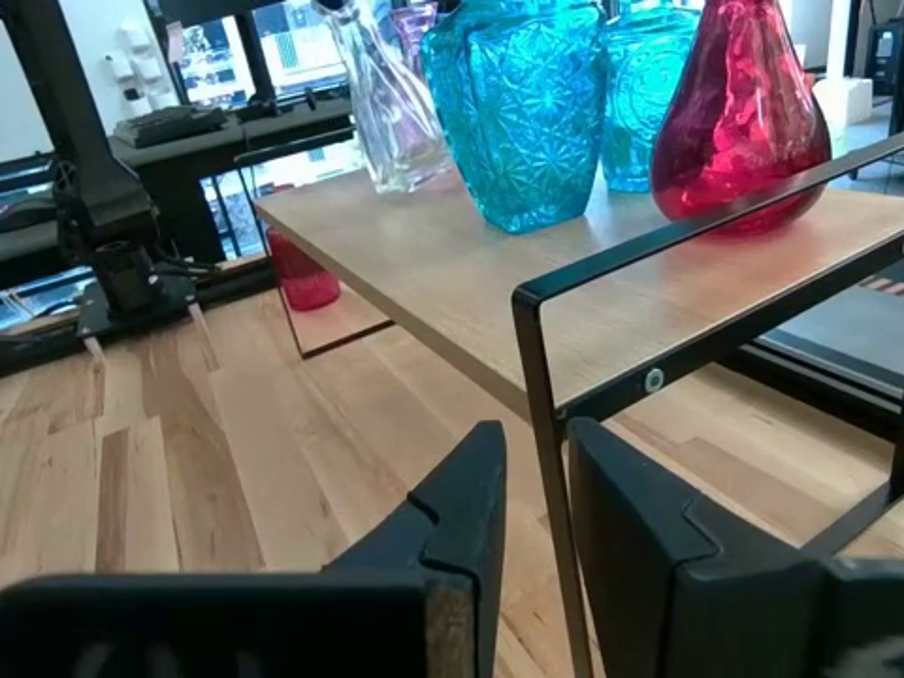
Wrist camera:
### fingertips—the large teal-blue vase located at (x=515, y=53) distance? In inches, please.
The large teal-blue vase located at (x=515, y=53) is 7.9 in away.

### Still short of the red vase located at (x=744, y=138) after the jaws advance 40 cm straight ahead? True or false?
False.

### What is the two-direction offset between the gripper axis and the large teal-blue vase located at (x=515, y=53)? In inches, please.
The alignment correction needed for the large teal-blue vase located at (x=515, y=53) in the gripper's frame is 0.2 in right and 3.1 in up.

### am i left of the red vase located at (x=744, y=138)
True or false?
True.

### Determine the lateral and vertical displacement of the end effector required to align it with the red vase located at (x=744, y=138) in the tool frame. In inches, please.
The alignment correction needed for the red vase located at (x=744, y=138) in the gripper's frame is 3.5 in right and 1.8 in up.

